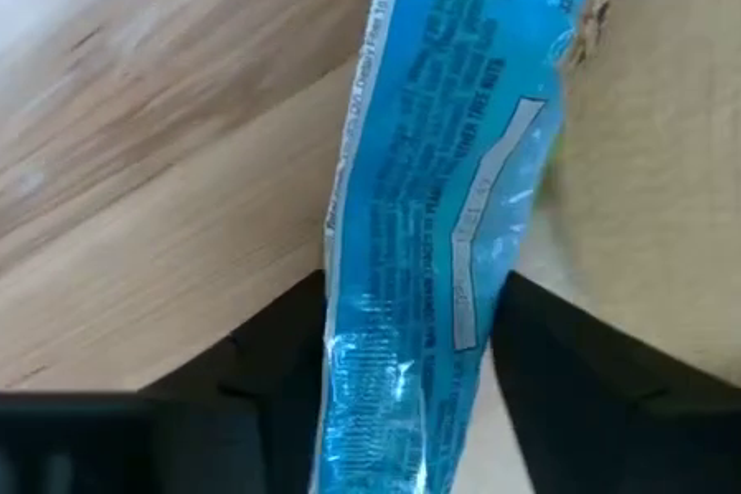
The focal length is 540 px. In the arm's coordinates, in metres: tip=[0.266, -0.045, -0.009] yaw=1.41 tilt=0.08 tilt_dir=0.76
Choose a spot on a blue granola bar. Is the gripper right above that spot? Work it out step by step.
Blue granola bar: at (436, 213)
Where the gripper would land: (414, 295)
Offset right in the picture ≈ 0.000 m
Offset up in the picture ≈ 0.027 m
Picture right, in the arm's axes = (cos(yaw), sin(yaw)) = (cos(1.41), sin(1.41)) = (0.160, 0.987)
Picture up, in the arm's axes = (-sin(yaw), cos(yaw)) = (-0.987, 0.160)
Move = offset right × picture right + offset up × picture up = 0.000 × (0.160, 0.987) + 0.027 × (-0.987, 0.160) = (-0.027, 0.004) m
New position = tip + move = (0.266, -0.045) + (-0.027, 0.004) = (0.239, -0.041) m
Distance to move = √((-0.027)² + 0.004²) = 0.027 m
Lined up (within 0.02 m)? 0.027 ≥ 0.02, so no
